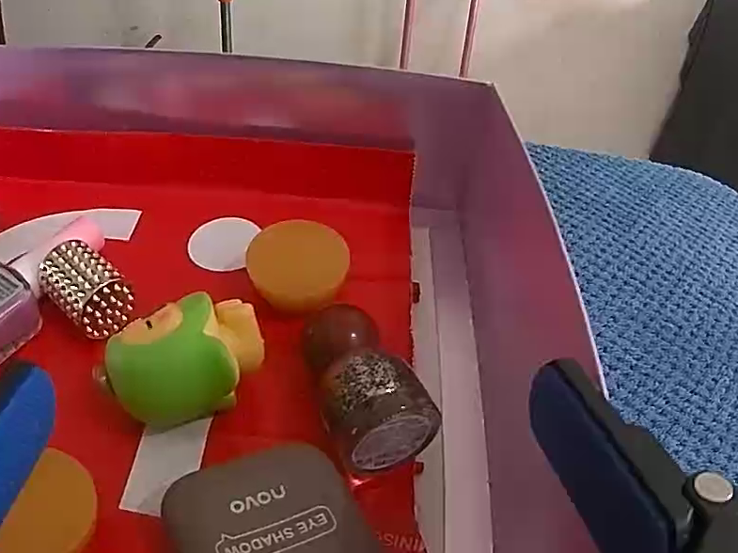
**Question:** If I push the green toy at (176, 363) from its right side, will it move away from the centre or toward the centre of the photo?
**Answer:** Away from the centre

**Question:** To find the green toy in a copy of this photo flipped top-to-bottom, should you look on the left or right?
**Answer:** Left

